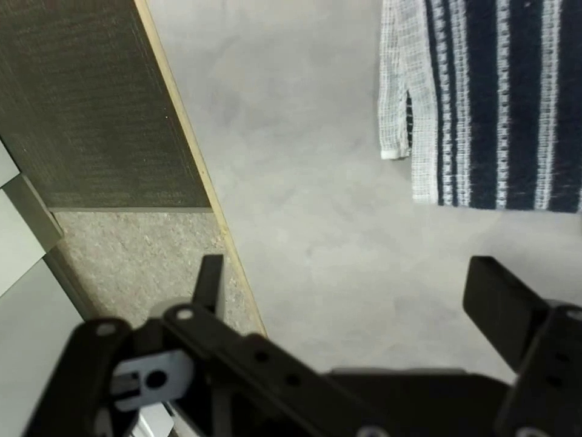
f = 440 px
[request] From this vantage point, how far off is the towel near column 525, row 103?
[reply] I'd say 232 millimeters.
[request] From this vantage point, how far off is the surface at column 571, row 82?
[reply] I'd say 218 millimeters.
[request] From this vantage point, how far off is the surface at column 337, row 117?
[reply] I'd say 290 millimeters.
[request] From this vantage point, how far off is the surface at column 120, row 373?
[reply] I'd say 96 millimeters.
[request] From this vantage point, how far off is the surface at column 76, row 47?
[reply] I'd say 1284 millimeters.
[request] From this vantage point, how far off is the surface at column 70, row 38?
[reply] I'd say 1273 millimeters.
